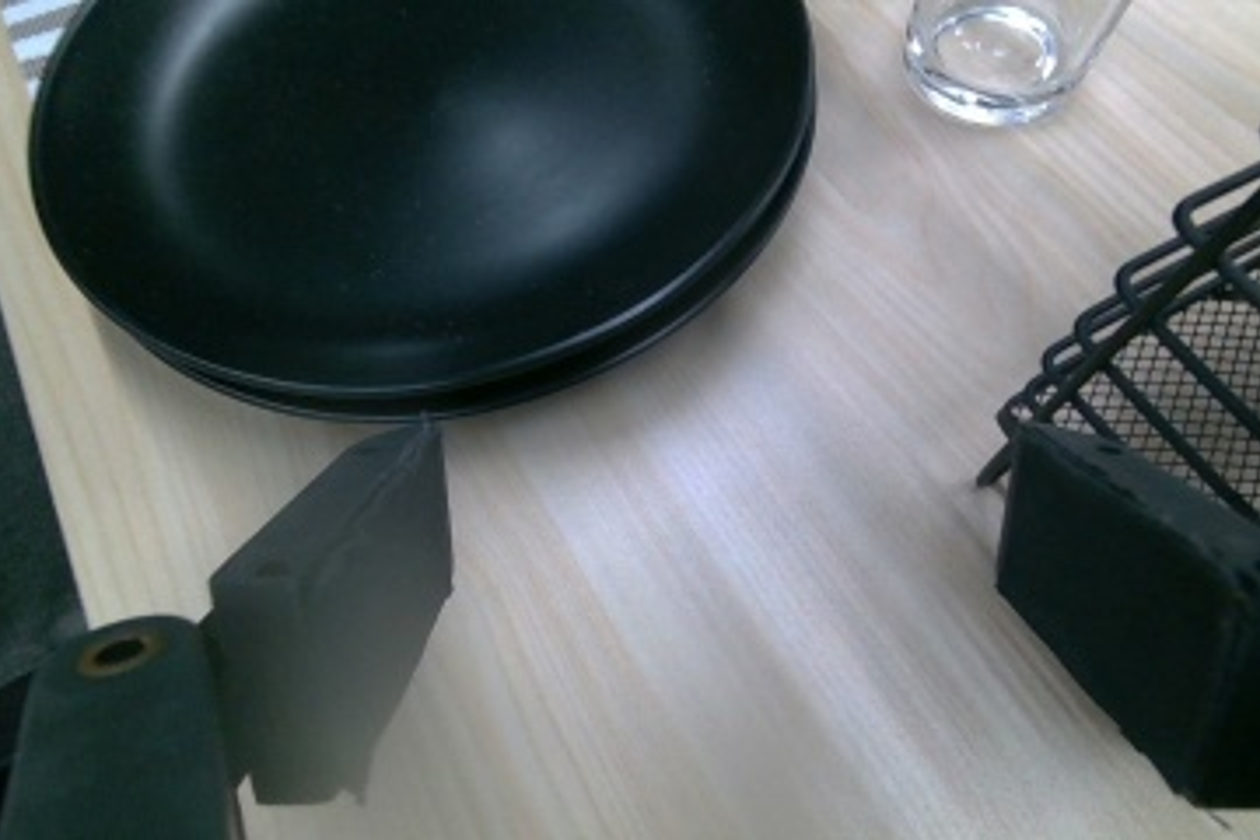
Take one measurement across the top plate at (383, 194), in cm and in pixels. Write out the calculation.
True size ≈ 18.5 cm
Opposite edges: (36, 197), (771, 197)
Size in pixels = 771 − 36 = 735 px
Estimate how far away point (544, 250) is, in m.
0.203
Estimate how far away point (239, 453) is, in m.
0.201
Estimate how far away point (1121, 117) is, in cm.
23.9
